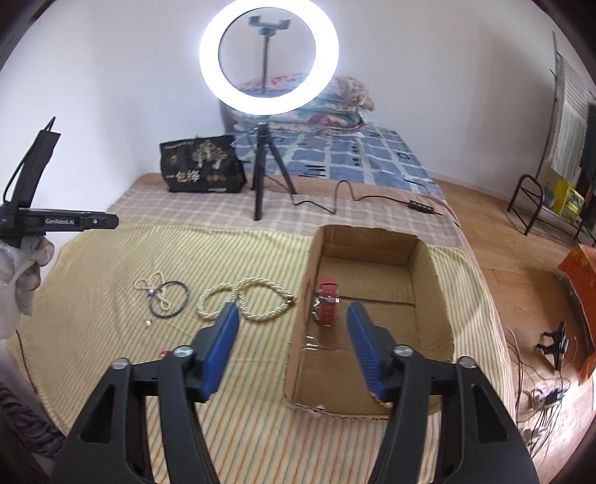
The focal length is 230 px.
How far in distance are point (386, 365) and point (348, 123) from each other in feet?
3.881

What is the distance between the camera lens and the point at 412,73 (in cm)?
104.0

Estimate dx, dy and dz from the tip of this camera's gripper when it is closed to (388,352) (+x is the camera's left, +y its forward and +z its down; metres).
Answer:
(-0.035, -0.055, 0.003)

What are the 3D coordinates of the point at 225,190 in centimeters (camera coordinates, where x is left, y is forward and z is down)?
(17.2, 55.1, -14.3)

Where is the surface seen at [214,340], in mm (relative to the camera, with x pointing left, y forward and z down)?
(31, 81, 37)

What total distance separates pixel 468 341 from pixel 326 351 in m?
0.221

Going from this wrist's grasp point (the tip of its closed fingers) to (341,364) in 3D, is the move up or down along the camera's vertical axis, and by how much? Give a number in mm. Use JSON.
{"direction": "down", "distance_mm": 101}

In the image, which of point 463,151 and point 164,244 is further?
point 463,151

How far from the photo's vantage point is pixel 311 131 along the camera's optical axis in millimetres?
1072

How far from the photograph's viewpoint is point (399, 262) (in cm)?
35.0

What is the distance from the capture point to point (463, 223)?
1050mm

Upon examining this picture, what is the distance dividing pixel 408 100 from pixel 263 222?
1.473 metres

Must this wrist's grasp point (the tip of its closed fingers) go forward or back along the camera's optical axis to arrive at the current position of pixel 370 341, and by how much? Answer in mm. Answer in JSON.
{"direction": "back", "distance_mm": 47}

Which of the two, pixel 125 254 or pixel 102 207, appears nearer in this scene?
pixel 125 254

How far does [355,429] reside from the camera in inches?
7.14

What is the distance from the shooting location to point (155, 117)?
2.034ft

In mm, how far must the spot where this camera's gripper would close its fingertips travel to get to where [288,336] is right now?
164

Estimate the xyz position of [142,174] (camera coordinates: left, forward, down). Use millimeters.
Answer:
(528, 648, -254)

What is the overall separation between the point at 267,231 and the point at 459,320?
37.6 centimetres

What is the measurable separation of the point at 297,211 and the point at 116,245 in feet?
1.361

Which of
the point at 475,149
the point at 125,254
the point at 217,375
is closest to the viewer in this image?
the point at 217,375

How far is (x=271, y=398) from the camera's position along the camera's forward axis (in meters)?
0.214

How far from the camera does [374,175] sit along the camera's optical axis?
27.06 inches

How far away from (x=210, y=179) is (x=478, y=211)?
62.87 inches

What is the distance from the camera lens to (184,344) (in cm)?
25.8

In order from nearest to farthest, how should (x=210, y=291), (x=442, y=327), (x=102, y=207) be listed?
(x=442, y=327), (x=210, y=291), (x=102, y=207)

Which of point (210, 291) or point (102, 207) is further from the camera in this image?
point (102, 207)
